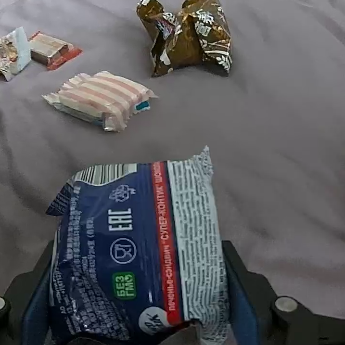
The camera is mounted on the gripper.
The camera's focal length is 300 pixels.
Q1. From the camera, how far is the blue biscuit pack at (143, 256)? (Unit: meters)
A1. Around 0.079 m.

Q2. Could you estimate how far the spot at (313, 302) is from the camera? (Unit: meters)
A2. Around 0.119 m.

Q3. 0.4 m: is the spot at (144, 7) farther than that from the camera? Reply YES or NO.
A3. NO.

